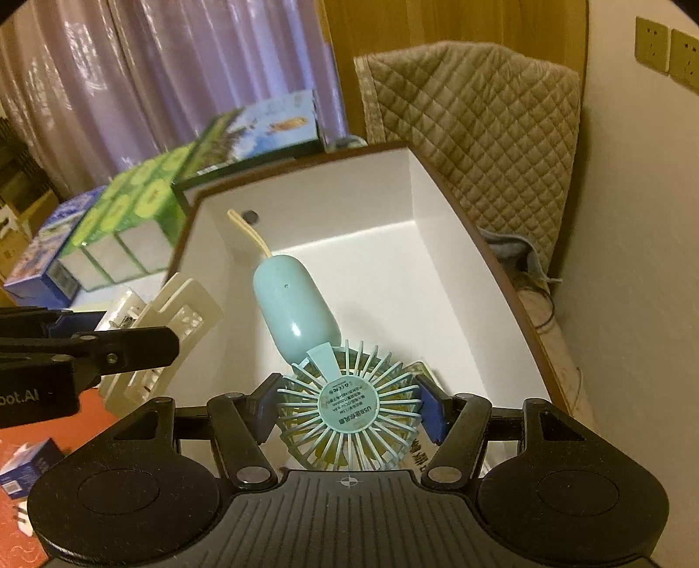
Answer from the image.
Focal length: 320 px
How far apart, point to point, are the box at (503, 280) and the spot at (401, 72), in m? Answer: 0.409 m
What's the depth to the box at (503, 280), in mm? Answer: 195 mm
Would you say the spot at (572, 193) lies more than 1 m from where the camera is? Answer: No
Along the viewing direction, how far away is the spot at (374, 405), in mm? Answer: 120 mm
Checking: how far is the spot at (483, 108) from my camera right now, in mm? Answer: 450 mm
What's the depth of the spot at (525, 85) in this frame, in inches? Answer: 15.9 in
